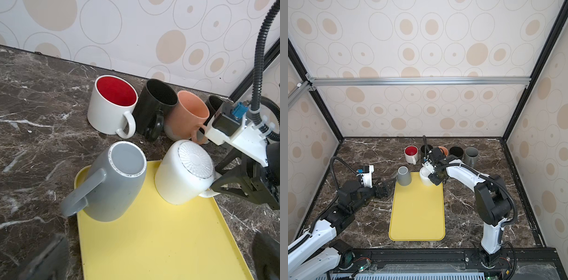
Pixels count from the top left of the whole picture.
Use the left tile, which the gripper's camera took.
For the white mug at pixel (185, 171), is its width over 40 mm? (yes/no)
Yes.
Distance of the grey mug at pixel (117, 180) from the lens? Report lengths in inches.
8.7
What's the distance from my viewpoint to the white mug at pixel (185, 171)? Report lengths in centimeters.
29.9
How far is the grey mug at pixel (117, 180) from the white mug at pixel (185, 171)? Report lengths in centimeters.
12.0
